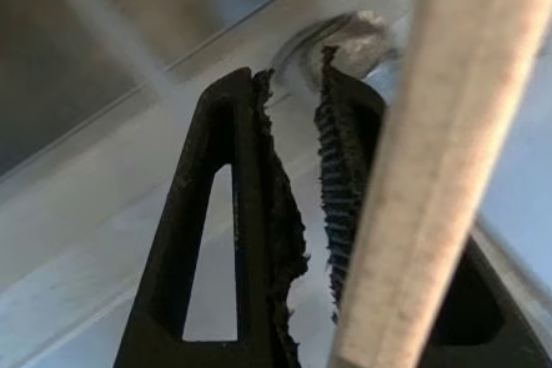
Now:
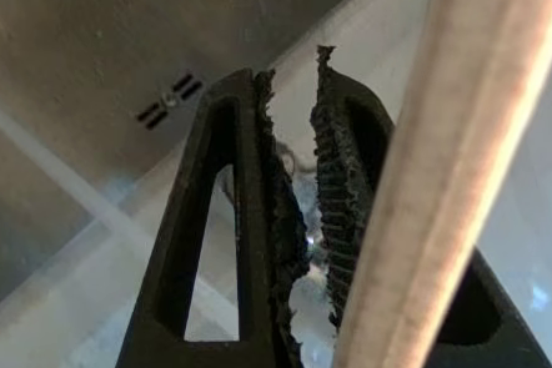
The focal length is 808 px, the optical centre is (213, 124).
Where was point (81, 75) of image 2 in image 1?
out of view
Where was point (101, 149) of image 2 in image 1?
out of view
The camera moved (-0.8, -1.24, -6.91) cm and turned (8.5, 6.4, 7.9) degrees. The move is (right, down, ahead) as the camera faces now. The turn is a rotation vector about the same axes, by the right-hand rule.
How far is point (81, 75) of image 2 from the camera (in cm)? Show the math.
In image 1: out of view, so can't triangulate
Depth by eye ≈ 55.9 cm
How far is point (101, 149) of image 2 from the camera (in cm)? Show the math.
In image 1: out of view, so can't triangulate
Depth by eye ≈ 53.2 cm
